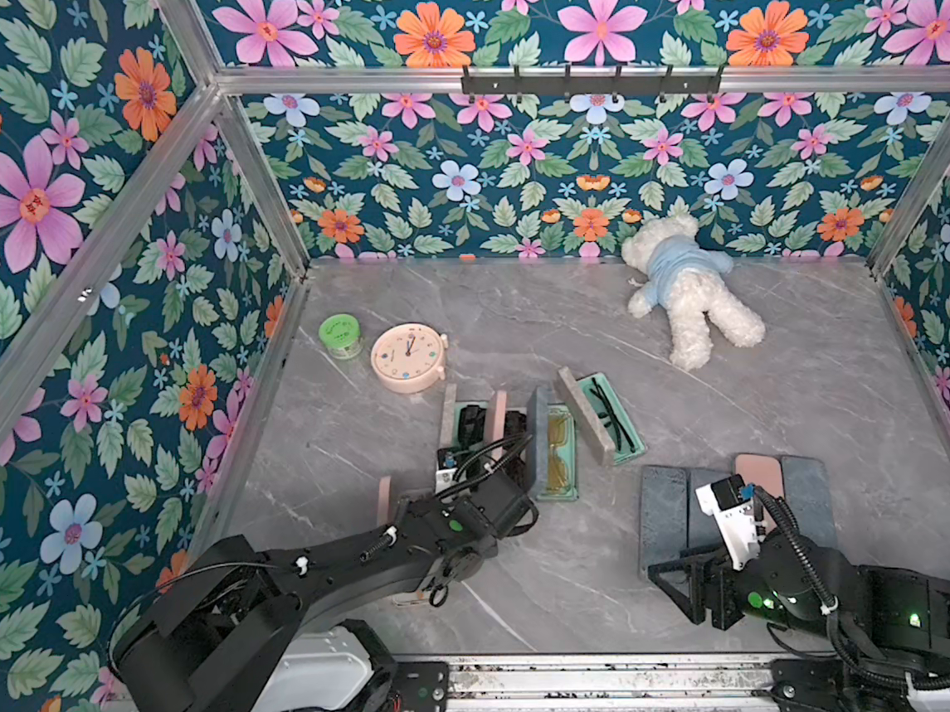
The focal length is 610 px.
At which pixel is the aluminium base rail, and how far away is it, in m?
(485, 696), 0.760 m
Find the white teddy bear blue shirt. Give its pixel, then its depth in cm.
(677, 270), 108.4 cm
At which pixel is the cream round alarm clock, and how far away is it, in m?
(407, 357), 1.047 m
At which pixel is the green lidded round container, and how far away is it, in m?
(340, 334), 1.051 m
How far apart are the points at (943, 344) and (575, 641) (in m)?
0.81
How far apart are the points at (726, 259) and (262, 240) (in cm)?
87.4
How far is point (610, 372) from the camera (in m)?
1.06
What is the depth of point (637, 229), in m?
1.18
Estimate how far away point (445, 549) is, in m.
0.60
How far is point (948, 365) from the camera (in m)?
1.07
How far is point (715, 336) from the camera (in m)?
1.09
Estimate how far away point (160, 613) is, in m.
0.44
